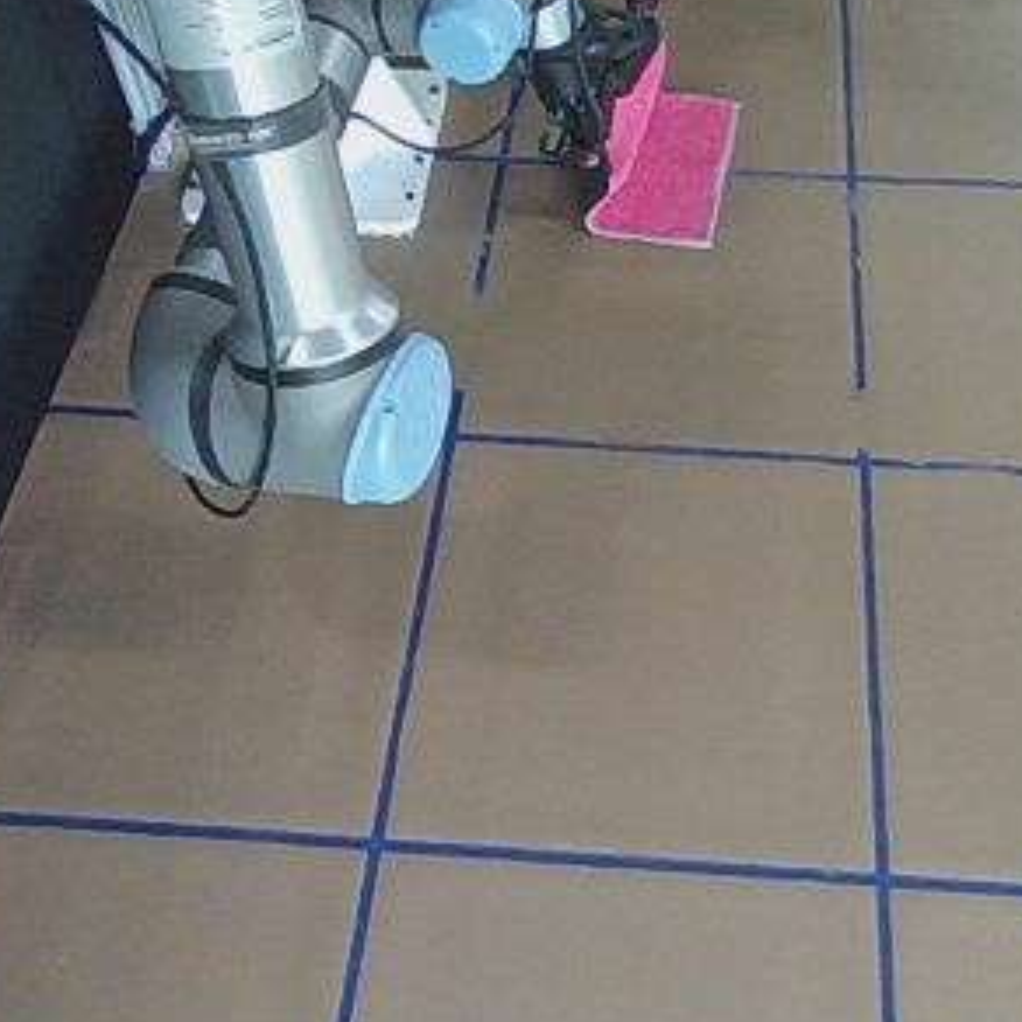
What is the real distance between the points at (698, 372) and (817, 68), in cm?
51.1
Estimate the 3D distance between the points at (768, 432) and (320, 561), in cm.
44.4
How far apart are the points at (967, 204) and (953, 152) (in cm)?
8.6
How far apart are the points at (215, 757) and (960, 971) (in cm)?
61.5
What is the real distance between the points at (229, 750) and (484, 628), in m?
0.235
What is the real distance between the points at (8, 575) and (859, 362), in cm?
83.5
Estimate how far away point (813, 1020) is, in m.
0.954
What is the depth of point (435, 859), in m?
1.023
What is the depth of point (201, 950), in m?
0.980
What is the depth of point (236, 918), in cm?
99.4
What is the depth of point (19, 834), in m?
1.034
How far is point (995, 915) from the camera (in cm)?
99.3
